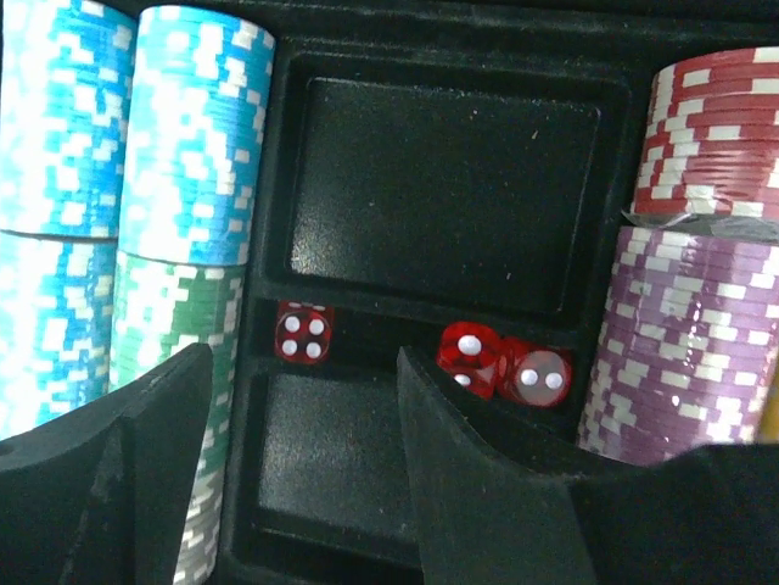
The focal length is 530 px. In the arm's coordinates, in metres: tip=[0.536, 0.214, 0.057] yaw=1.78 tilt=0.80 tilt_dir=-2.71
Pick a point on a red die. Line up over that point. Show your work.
Red die: at (303, 319)
Where the gripper would land: (315, 345)
Offset right in the image ≈ -0.003 m
Offset up in the image ≈ 0.008 m
Image right, in the arm's axes = (cos(yaw), sin(yaw)) = (cos(1.78), sin(1.78)) = (-0.208, 0.978)
Image up, in the arm's axes = (-sin(yaw), cos(yaw)) = (-0.978, -0.208)
Move = offset right * image right + offset up * image up = -0.003 * (-0.208, 0.978) + 0.008 * (-0.978, -0.208) = (-0.007, -0.005) m
New position = tip + move = (0.536, 0.214) + (-0.007, -0.005) = (0.529, 0.209) m
Length of the move = sqrt((-0.007)^2 + (-0.005)^2) = 0.009 m
Lined up already (within 0.02 m)? 0.009 < 0.02, so yes
